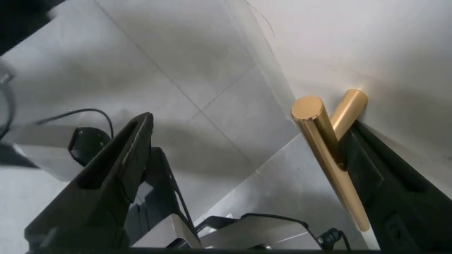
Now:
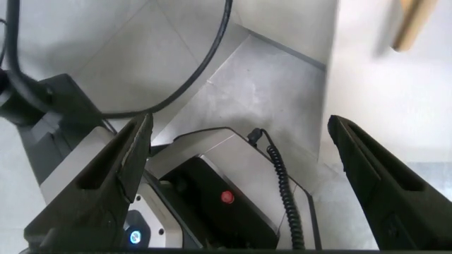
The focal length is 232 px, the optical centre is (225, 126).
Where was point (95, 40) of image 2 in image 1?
[163, 131]
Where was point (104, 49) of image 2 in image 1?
[170, 138]
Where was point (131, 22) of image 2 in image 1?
[195, 118]
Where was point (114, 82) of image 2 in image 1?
[177, 161]
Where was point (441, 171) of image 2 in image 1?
out of view
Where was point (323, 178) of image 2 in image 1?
out of view
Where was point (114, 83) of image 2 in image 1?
[176, 162]
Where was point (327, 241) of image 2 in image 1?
out of view
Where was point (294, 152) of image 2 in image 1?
out of view
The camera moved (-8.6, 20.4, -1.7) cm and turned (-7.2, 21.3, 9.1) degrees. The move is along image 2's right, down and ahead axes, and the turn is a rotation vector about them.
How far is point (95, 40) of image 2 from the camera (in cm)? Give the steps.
Same point in image 1: (163, 131)
Lens distortion: small
With the camera's turn undone = (163, 131) rotated by (7.2, -21.3, -9.1) degrees = (54, 119)
Disparity in y = 119 - 40 = 79 px
Pixels from centre = 119 - 126 = -7 px
Depth = (focal length × move down - pixels from centre × move ahead) / disparity = (232 × 20.4 - (-7) × (-1.7)) / 79 = (4732.8 - 11.9) / 79 = 4720.9 / 79 = 59.8 cm
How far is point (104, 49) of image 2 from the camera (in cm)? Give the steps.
Same point in image 1: (170, 138)
Lens distortion: small
With the camera's turn undone = (170, 138) rotated by (7.2, -21.3, -9.1) degrees = (66, 126)
Disparity in y = 126 - 49 = 77 px
Pixels from centre = 126 - 126 = 0 px
Depth = (focal length × move down - pixels from centre × move ahead) / disparity = (232 × 20.4 - 0 × (-1.7)) / 77 = (4732.8 - 0) / 77 = 4732.8 / 77 = 61.5 cm
